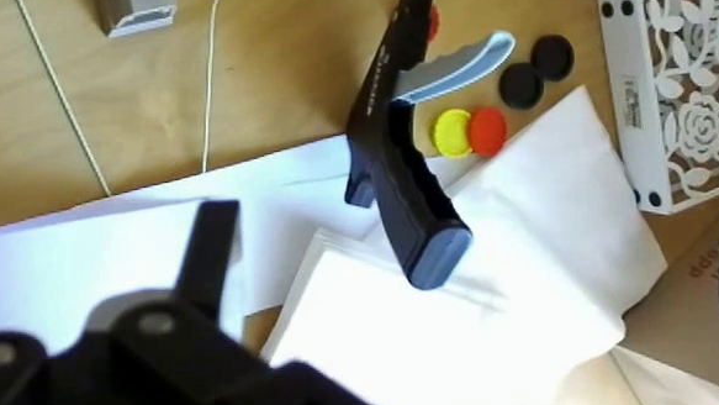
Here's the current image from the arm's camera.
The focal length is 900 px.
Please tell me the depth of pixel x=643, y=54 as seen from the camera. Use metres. Around 0.603m.
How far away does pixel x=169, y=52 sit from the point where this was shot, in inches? Looks like 19.5in.
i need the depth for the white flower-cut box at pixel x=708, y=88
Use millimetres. Depth: 636mm.
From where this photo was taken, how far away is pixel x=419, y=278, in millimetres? Its depth is about 435mm.
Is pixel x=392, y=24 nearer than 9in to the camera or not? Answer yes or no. no
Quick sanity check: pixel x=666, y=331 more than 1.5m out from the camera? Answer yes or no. no
